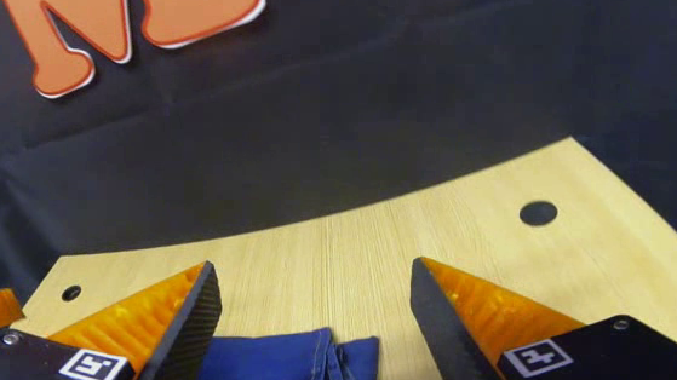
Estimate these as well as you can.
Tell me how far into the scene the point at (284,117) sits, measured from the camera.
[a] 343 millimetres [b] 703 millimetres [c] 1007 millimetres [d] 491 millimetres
d

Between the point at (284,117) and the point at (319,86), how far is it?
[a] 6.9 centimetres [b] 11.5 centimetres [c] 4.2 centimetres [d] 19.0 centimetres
a

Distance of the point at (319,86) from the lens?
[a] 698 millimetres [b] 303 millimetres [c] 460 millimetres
c

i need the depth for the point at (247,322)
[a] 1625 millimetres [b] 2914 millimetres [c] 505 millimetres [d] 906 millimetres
c

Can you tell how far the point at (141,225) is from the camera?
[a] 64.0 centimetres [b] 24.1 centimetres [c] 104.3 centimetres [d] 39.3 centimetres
a

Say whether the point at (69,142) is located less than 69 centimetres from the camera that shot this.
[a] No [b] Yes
b

